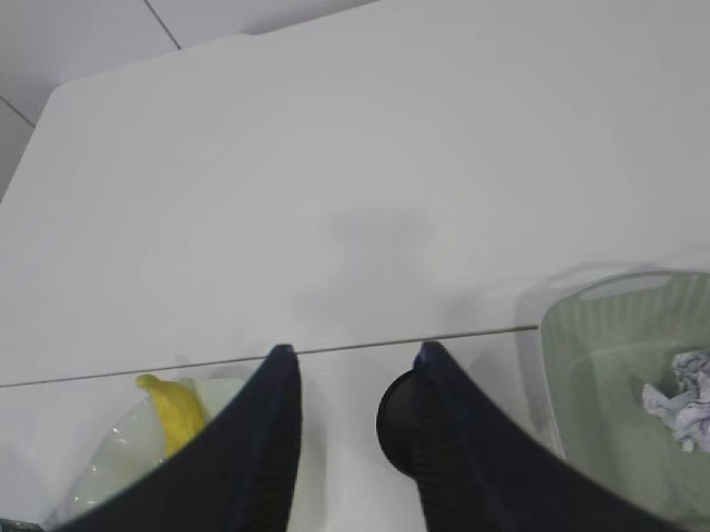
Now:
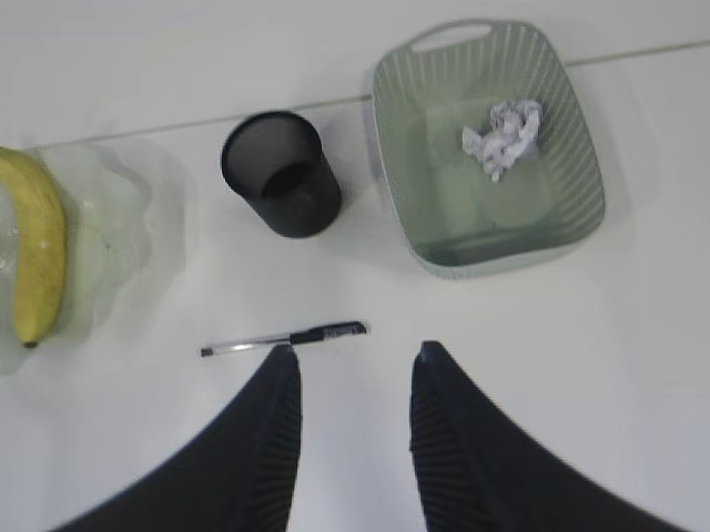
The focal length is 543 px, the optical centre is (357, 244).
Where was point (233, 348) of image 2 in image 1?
out of view
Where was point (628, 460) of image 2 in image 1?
out of view
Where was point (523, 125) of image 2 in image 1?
out of view
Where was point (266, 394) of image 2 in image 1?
on the gripper
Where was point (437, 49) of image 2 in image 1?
[608, 298]
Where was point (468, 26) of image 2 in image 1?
[645, 278]
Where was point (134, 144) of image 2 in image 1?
hidden
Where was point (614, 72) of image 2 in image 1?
out of view
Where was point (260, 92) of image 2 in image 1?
[404, 319]
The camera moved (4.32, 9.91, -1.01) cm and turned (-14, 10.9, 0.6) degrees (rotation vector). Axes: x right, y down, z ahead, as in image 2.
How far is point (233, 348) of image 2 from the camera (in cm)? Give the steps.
Match in image 1: out of view, so can't triangulate
Depth ≈ 49.2 cm
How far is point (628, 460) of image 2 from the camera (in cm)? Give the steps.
Match in image 1: out of view, so can't triangulate
Depth ≈ 41.7 cm
